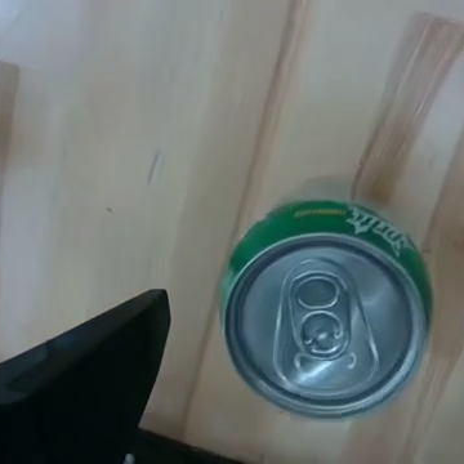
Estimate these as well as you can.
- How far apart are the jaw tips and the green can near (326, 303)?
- 0.2 centimeters
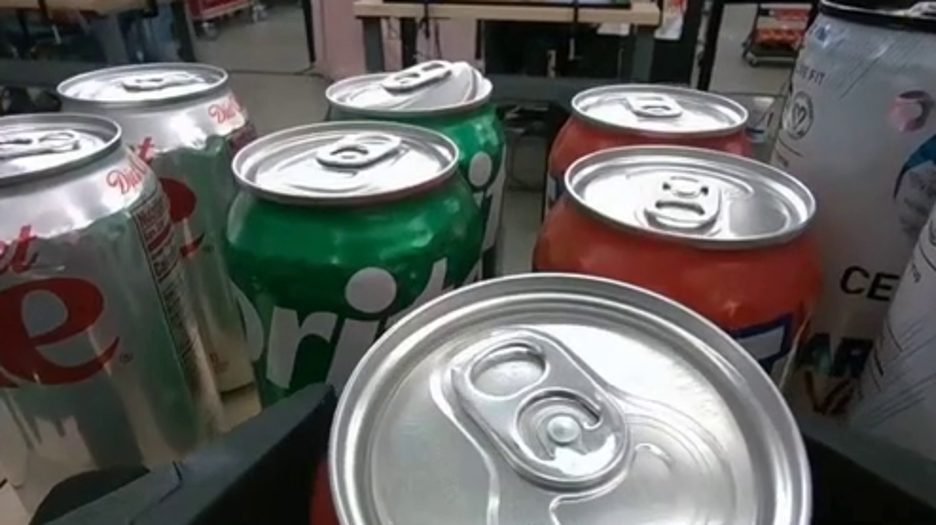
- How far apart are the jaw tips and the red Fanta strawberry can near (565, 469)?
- 3.4 centimeters
